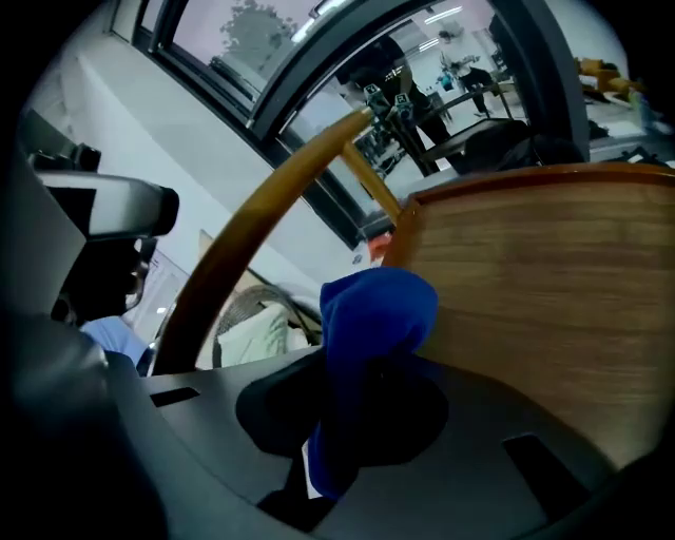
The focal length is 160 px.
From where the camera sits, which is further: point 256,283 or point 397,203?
point 256,283

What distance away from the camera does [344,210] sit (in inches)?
28.81

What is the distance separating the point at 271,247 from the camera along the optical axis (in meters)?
0.476

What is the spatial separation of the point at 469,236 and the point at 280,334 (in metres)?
0.598

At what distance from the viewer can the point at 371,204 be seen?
0.963 m

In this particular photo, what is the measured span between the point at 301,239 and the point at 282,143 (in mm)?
414

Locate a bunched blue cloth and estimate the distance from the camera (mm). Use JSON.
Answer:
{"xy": [374, 315], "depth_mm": 89}

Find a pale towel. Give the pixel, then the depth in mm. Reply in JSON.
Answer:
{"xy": [259, 335], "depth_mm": 546}

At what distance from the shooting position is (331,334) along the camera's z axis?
0.299ft

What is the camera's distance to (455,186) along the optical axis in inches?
5.57

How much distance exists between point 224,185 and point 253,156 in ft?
0.535

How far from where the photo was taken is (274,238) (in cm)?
48.7

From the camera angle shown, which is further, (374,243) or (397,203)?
(374,243)

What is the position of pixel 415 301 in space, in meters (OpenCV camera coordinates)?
(0.046, 0.020, 0.096)

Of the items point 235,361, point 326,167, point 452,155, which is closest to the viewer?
point 326,167

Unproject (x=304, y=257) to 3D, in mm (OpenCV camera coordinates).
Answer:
(-141, -42, 561)

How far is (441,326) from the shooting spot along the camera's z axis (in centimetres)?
10.1

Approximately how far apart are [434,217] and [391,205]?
1.98 inches

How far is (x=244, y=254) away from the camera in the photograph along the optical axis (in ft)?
0.285
